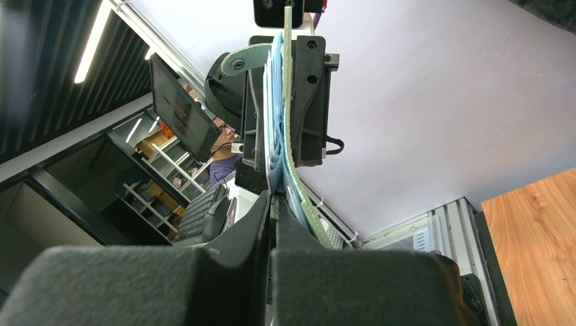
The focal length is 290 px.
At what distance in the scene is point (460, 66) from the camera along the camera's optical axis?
527 mm

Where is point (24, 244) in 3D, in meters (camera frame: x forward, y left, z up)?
(3.767, 3.397, -1.078)

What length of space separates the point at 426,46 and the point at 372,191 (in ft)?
1.152

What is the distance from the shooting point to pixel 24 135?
329.1 cm

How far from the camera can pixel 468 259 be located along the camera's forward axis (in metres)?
0.534

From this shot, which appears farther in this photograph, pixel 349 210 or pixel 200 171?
pixel 200 171

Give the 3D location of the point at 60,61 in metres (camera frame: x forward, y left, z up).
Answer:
(2.904, 2.253, 1.002)

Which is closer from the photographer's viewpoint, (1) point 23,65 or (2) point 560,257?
(2) point 560,257

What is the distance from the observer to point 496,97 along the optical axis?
532mm

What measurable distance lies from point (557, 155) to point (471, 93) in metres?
0.197

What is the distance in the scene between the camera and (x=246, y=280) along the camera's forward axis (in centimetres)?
5.3

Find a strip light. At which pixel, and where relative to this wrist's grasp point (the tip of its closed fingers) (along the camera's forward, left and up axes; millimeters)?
(92, 51), offset (2887, 2021, 1174)

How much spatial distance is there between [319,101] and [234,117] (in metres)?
0.127

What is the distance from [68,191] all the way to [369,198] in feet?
13.785

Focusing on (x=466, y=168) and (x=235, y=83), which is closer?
(x=235, y=83)

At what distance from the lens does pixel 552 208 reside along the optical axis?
489 mm

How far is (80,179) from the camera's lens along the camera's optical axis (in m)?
3.938

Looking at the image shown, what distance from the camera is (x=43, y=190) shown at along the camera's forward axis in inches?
141.20
